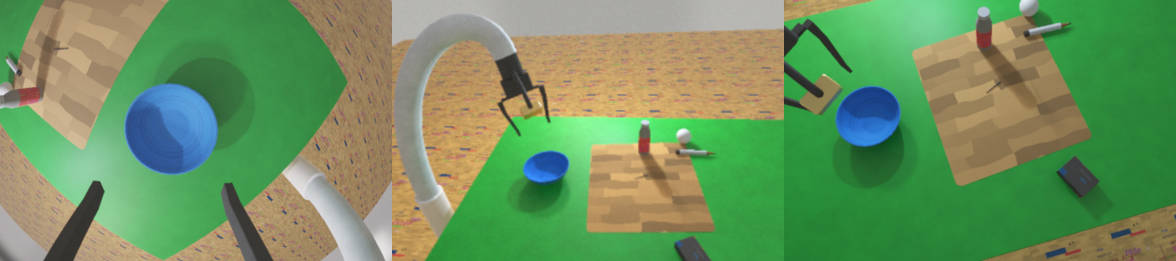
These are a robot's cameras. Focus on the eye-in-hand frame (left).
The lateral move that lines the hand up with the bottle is 14 inches left.
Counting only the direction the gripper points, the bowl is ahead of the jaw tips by 8 inches.
